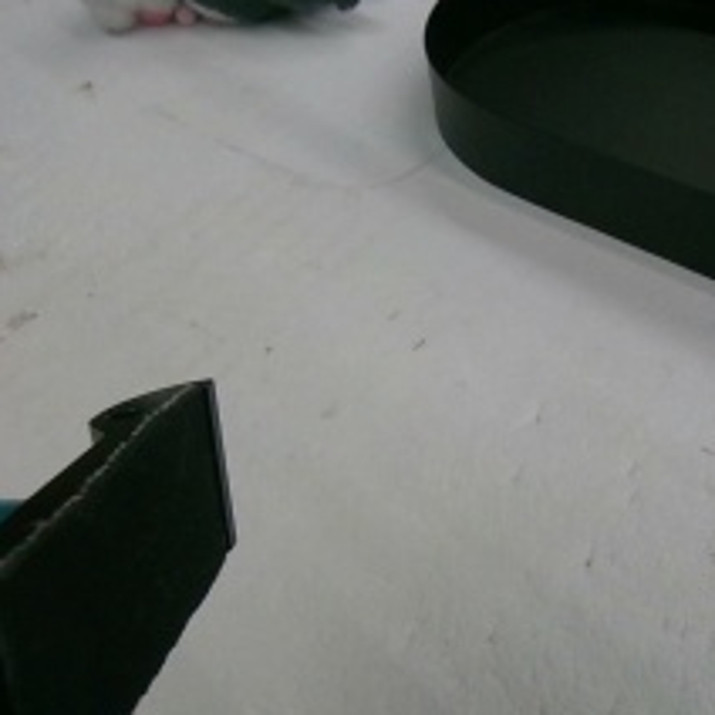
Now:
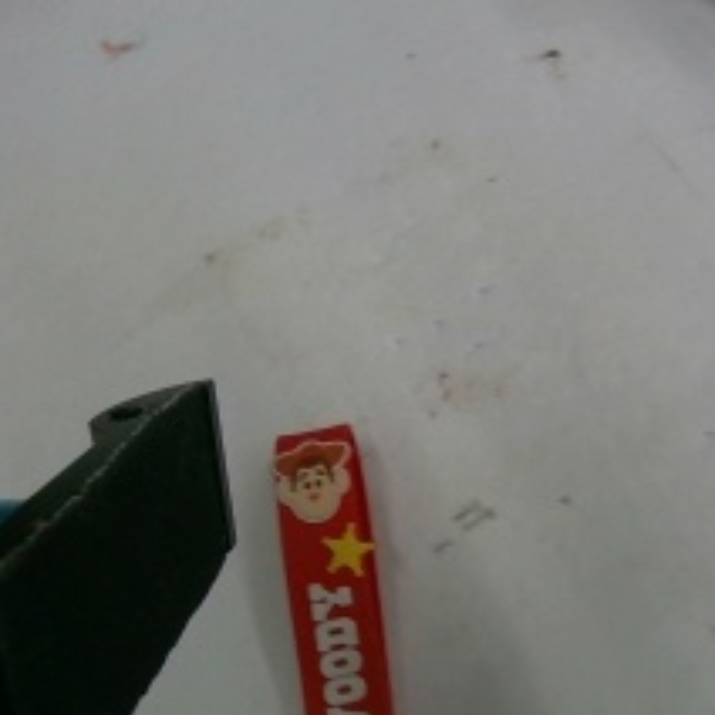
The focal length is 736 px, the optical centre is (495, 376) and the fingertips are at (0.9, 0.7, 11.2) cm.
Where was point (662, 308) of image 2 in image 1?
[161, 184]
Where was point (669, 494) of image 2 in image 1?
[164, 269]
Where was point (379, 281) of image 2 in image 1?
out of view
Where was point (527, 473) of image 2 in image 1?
[63, 288]
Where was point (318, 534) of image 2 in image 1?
out of view
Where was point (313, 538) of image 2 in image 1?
out of view
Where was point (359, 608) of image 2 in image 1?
out of view
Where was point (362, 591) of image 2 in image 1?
out of view
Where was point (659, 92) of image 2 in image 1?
[163, 85]
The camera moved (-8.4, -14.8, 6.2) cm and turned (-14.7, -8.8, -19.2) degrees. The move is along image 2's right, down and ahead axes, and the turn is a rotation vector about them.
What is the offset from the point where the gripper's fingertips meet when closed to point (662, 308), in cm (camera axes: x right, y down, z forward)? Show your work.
Same point in image 1: (161, 184)
Lens distortion: small
With the camera's turn undone = (161, 184) rotated by (14.7, 8.8, 19.2) degrees = (374, -110)
Disparity in y = -110 - 308 = -418 px
Pixels from centre = -110 - 376 = -486 px
Depth = (focal length × move down - pixels from centre × move ahead) / disparity = (736 × (-14.8) - (-486) × 6.2) / (-418) = (-10892.8 - (-3013.2)) / (-418) = -7879.6 / (-418) = 18.9 cm
Right of the camera = (x - centre x) × depth / focal length = (662 - 495) × 18.9 / 736 = 4.3 cm
Down from the camera = (y - centre y) × depth / focal length = (308 - 376) × 18.9 / 736 = -1.7 cm
Offset = (right, down, depth) - fingertips = (4.3, -1.7, 18.9) - (0.9, 0.7, 11.2) = (3.4, -2.4, 7.7) cm
Between the fingers? no
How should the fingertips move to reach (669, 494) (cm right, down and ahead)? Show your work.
Same point in image 1: (164, 269)
Lens distortion: small
With the camera's turn undone = (164, 269) rotated by (14.7, 8.8, 19.2) degrees = (354, -13)
Disparity in y = -13 - 494 = -507 px
Pixels from centre = -13 - 376 = -389 px
Depth = (focal length × move down - pixels from centre × move ahead) / disparity = (736 × (-14.8) - (-389) × 6.2) / (-507) = (-10892.8 - (-2411.8)) / (-507) = -8481 / (-507) = 16.7 cm
Right of the camera = (x - centre x) × depth / focal length = (669 - 495) × 16.7 / 736 = 3.9 cm
Down from the camera = (y - centre y) × depth / focal length = (494 - 376) × 16.7 / 736 = 2.7 cm
Offset = (right, down, depth) - fingertips = (3.9, 2.7, 16.7) - (0.9, 0.7, 11.2) = (3.0, 2.0, 5.5) cm
Between the fingers? no
